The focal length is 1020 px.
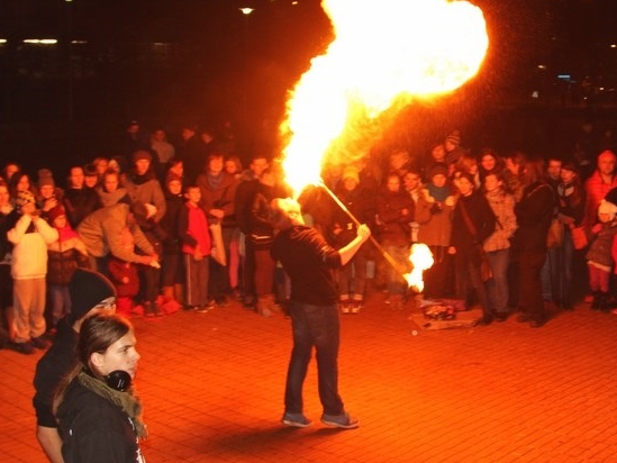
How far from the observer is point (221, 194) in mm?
13933

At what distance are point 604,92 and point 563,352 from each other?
5696cm

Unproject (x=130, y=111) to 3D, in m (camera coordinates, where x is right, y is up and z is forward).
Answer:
(-8.05, 5.44, 46.54)

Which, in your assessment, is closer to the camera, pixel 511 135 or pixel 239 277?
pixel 239 277

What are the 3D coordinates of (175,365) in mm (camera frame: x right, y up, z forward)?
(-1410, -1431, 10972)

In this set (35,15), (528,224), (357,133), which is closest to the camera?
(528,224)

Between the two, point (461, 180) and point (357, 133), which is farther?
point (357, 133)

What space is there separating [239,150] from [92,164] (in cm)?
1410

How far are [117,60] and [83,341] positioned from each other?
146ft

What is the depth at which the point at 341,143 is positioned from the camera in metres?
15.5

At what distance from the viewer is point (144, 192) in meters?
13.2

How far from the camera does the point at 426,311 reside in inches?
492

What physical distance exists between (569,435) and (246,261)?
20.1 ft

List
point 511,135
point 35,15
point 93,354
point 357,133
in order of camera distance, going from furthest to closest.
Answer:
point 35,15, point 511,135, point 357,133, point 93,354

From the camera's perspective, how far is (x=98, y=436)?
3.83 m

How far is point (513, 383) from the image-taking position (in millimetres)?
10135

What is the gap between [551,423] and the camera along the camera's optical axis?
894 centimetres

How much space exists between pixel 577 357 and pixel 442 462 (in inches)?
141

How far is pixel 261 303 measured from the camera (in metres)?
13.3

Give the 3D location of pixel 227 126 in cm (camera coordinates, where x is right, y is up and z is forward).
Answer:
(-182, 237, 2298)

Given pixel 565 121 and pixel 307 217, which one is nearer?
pixel 307 217

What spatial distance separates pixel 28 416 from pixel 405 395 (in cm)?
350

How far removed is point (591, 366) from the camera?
1070 cm
